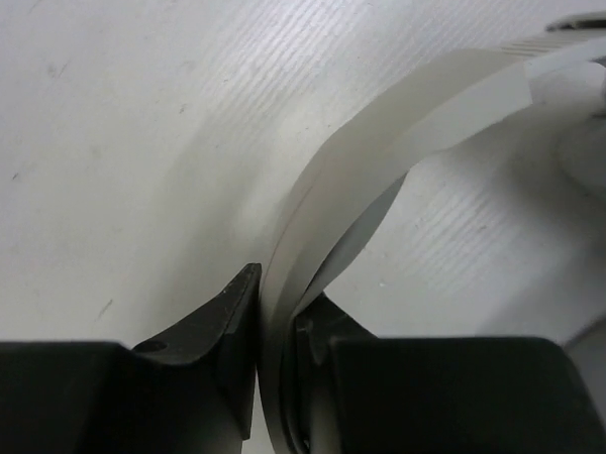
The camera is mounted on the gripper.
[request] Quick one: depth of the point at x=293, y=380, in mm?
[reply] 103 mm.
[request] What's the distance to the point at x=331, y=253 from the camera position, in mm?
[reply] 100 mm.
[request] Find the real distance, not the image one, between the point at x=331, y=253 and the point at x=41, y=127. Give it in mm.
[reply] 135 mm.
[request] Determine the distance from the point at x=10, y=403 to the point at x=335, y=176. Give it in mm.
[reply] 80 mm.
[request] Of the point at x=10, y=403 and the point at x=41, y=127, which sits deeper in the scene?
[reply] The point at x=41, y=127.
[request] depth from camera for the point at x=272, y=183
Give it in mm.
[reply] 170 mm.
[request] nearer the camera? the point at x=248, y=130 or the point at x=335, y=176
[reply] The point at x=335, y=176.
